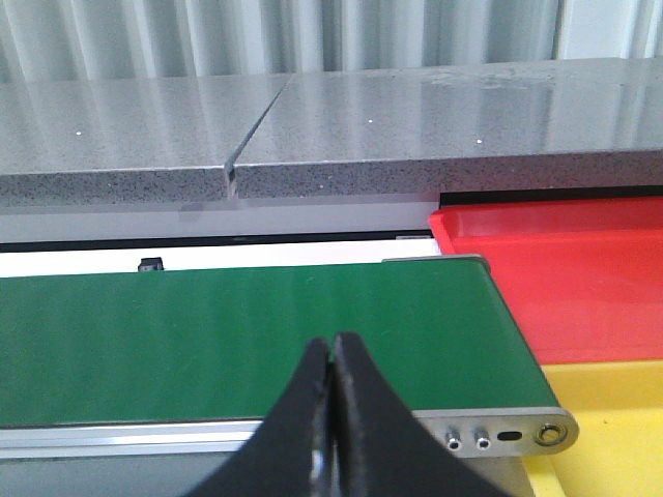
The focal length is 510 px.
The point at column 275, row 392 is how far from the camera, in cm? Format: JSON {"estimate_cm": 26.8}
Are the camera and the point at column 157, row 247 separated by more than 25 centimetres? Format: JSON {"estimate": true}
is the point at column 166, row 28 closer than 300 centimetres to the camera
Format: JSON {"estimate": true}
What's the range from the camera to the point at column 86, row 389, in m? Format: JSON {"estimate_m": 0.277}
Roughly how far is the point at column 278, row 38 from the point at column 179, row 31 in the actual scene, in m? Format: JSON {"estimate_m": 0.211}
